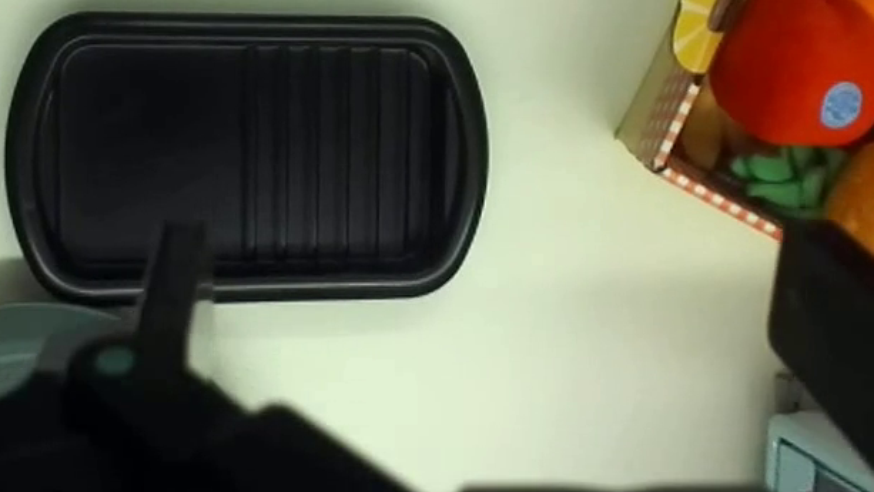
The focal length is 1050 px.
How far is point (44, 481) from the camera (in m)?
0.113
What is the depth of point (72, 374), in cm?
11.2
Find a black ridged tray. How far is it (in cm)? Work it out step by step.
Pixel: (245, 153)
Opposite edges: (4, 158), (488, 158)
Span in the image = 488 − 4 = 484 px
Real span ≈ 25.9 cm
Depth = focal length × real span ÷ span in the image = 1050 × 25.9 ÷ 484 = 56.2 cm
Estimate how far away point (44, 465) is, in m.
0.112
